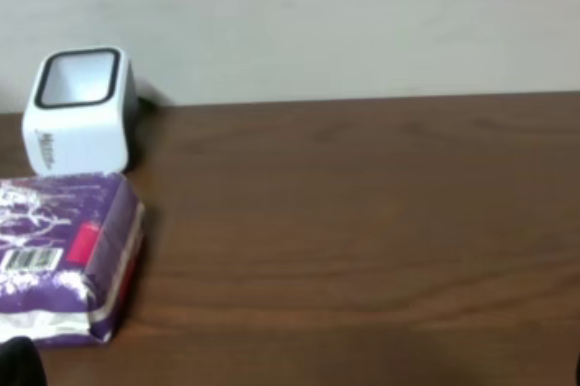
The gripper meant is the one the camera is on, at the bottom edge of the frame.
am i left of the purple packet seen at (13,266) No.
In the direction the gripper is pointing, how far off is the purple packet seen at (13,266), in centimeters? 17.7
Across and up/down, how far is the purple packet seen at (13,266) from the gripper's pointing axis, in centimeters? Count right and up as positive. [-16.0, -9.4]
